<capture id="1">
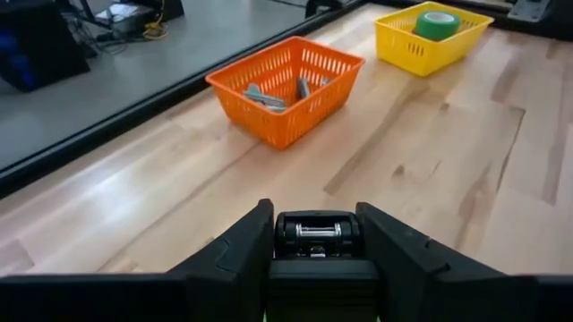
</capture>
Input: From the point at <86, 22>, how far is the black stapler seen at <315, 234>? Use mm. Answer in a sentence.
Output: I'd say 3413 millimetres.
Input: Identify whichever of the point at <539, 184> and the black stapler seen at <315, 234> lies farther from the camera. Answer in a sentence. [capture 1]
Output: My answer is the point at <539, 184>.
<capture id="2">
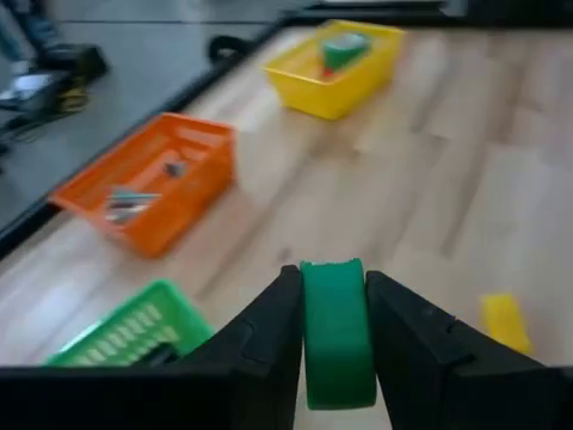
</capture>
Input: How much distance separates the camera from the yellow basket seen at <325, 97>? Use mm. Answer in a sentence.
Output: That's 436 millimetres.
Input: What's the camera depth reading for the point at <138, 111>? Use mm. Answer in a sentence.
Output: The point at <138, 111> sits about 2452 millimetres away.
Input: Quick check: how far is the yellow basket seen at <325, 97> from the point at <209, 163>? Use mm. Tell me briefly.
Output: Around 156 millimetres.
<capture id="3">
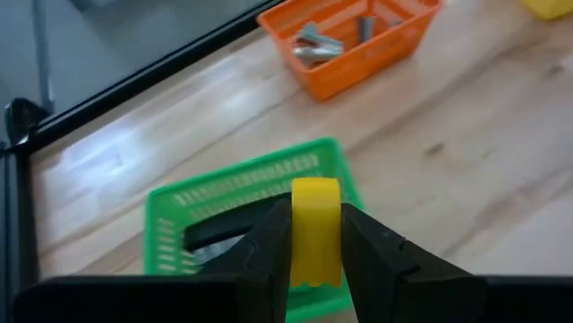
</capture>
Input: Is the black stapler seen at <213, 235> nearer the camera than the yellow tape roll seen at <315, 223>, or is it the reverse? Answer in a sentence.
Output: The yellow tape roll is nearer.
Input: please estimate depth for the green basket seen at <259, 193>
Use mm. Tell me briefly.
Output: Somewhere near 236 millimetres.
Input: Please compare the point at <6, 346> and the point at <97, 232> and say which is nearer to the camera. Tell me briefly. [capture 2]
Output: Going with the point at <6, 346>.
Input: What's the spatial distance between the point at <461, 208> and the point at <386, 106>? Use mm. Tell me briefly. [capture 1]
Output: 160 millimetres
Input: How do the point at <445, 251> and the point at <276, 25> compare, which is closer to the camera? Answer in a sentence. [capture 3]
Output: That would be the point at <445, 251>.
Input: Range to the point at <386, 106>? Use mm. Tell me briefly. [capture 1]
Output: Somewhere near 364 millimetres.
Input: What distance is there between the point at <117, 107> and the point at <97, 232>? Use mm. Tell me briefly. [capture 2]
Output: Estimated: 2459 millimetres.
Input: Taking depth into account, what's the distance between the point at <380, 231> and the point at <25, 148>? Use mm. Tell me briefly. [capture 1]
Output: Somewhere around 2155 millimetres.
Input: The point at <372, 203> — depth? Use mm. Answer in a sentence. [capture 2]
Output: The depth is 347 millimetres.
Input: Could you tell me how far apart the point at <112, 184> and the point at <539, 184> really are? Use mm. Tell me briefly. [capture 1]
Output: Roughly 408 millimetres.
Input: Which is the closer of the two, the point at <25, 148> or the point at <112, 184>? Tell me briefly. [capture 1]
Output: The point at <112, 184>, I think.
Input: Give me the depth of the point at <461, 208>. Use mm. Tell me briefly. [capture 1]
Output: About 252 millimetres.
